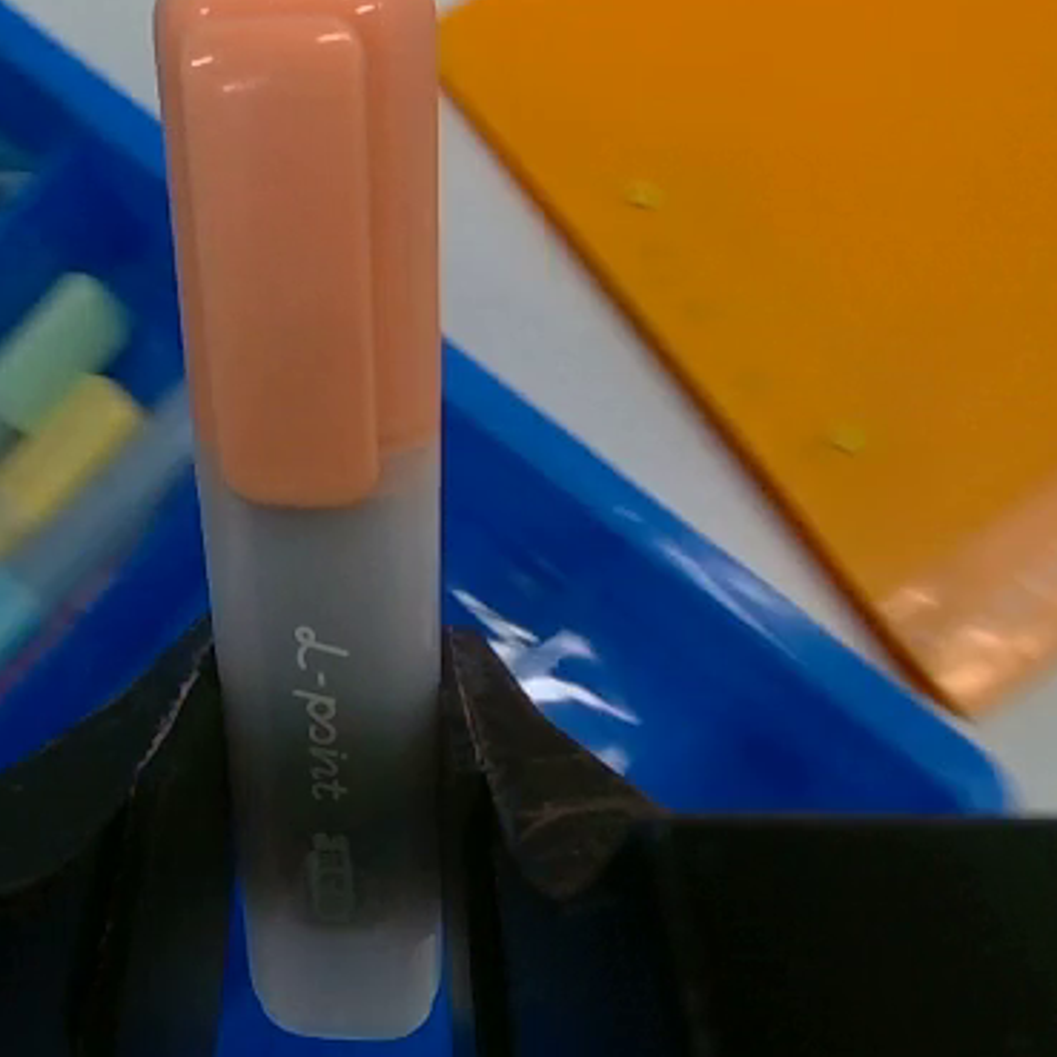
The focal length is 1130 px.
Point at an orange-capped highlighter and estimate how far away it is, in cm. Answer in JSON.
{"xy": [296, 52], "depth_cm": 8.8}
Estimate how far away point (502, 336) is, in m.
0.32
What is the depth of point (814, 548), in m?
0.29
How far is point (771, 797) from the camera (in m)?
0.28
